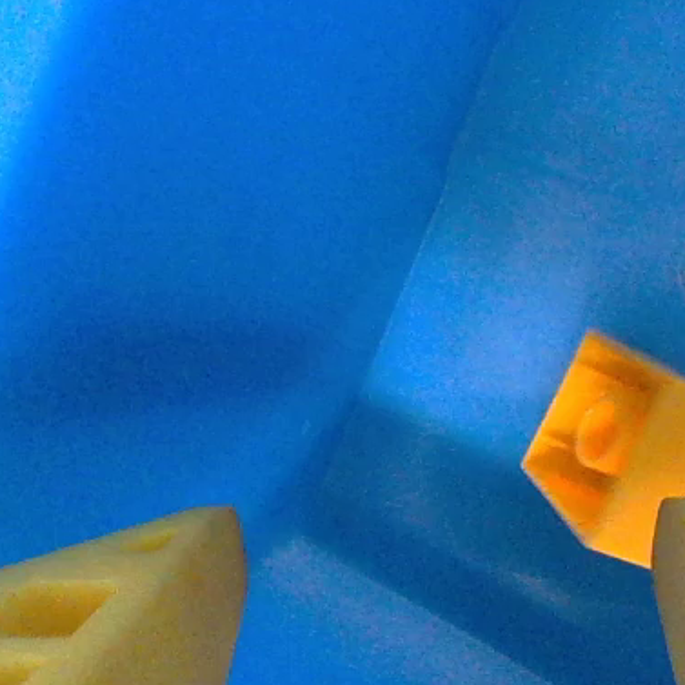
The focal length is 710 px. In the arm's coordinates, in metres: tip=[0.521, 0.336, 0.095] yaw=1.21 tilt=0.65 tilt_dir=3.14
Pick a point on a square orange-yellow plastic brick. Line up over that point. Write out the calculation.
Square orange-yellow plastic brick: pixel (635, 447)
Where the gripper would land: (523, 474)
Gap right in the image ≈ 0.024 m
Gap up in the image ≈ 0.008 m
Image right, in the arm's axes = (cos(yaw), sin(yaw)) = (cos(1.21), sin(1.21)) = (0.353, 0.936)
Image up, in the arm's axes = (-sin(yaw), cos(yaw)) = (-0.936, 0.353)
Move = gap right × image right + gap up × image up = 0.024 × (0.353, 0.936) + 0.008 × (-0.936, 0.353) = (0.001, 0.025) m
New position = tip + move = (0.521, 0.336) + (0.001, 0.025) = (0.522, 0.361) m
Length of the move = √(0.001² + 0.025²) = 0.025 m
Lined up before moving (within 0.02 m)? 0.025 ≥ 0.02, so no
